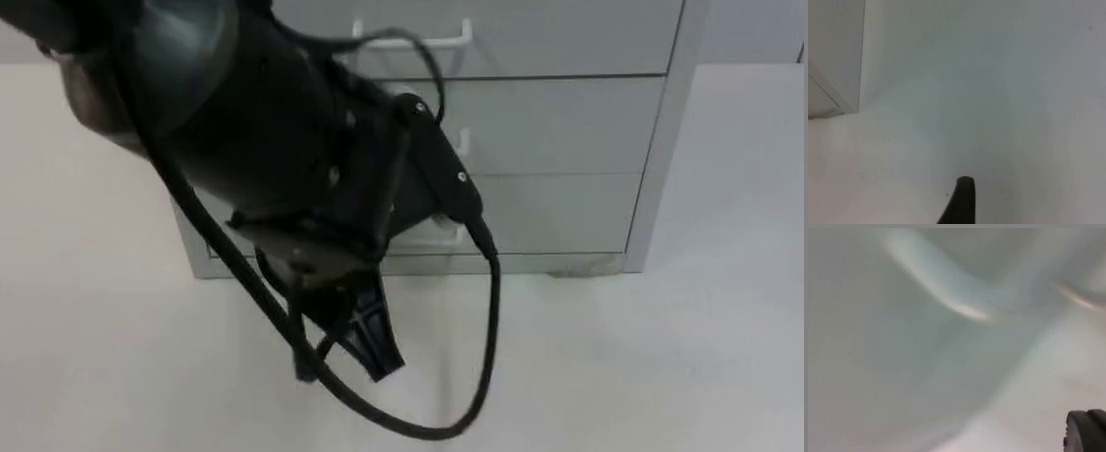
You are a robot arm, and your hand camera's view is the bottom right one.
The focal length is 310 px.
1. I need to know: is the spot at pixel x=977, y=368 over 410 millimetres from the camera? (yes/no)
No
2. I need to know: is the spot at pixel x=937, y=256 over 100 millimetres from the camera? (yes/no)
Yes
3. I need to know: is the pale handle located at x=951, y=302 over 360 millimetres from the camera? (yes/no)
No
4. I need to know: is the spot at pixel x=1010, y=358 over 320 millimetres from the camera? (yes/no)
No
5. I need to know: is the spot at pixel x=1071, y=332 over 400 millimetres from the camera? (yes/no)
No
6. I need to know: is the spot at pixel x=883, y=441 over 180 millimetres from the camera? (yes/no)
Yes
